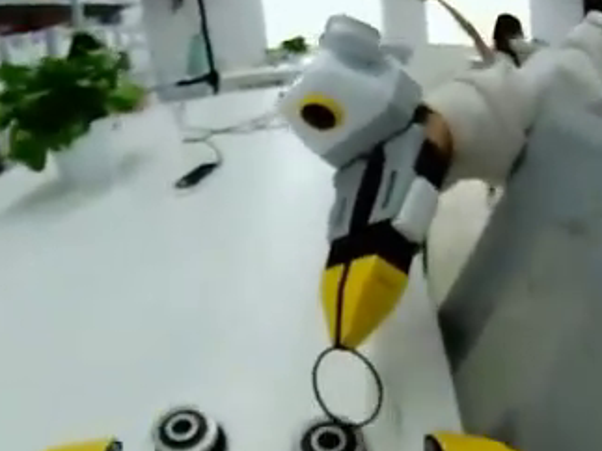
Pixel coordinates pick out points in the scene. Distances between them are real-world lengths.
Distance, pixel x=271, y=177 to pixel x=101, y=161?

It comes to 39.1 cm.

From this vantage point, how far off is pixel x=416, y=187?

Somewhere near 20.4 cm.

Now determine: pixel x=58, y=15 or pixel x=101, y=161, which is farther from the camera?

It would be pixel x=58, y=15.

